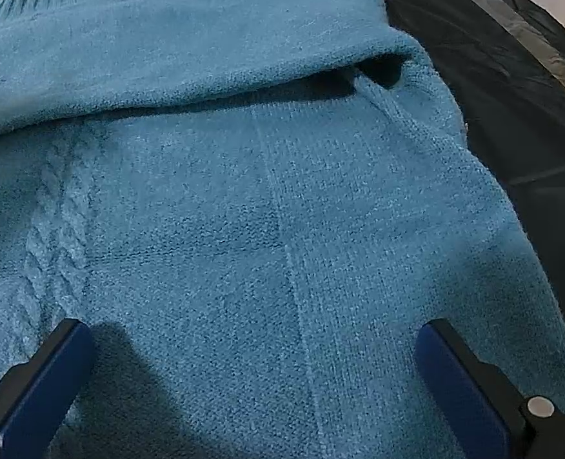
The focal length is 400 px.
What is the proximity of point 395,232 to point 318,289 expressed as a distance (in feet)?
0.111

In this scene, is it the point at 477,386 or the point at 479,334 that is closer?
the point at 477,386

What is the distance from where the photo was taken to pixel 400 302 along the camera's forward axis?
11.7 centimetres

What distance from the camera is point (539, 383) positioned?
3.97 inches

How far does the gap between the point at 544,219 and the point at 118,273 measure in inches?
6.64

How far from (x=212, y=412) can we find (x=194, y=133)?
104 millimetres

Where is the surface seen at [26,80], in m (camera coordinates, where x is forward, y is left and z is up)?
(0.159, 0.127, 0.074)

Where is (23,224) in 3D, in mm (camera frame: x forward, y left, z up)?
(126, 96, 1)

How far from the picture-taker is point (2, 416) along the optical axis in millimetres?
59

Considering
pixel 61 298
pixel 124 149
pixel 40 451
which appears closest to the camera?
pixel 40 451

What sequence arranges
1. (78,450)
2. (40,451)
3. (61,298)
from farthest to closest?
(61,298) > (78,450) > (40,451)

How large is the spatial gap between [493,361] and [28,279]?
0.153 m

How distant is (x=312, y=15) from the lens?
0.190 metres

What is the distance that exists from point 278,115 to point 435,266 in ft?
0.280

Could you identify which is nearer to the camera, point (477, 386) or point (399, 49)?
point (477, 386)

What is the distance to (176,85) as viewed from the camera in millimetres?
156

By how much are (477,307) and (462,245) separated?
22mm

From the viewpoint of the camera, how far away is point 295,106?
16.0 centimetres

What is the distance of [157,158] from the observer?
145 mm

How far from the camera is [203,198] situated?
13.5 centimetres

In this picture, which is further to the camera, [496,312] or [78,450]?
[496,312]

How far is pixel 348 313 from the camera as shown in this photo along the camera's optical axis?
0.377ft

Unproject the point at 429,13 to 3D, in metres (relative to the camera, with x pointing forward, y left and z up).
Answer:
(0.247, -0.110, 0.156)
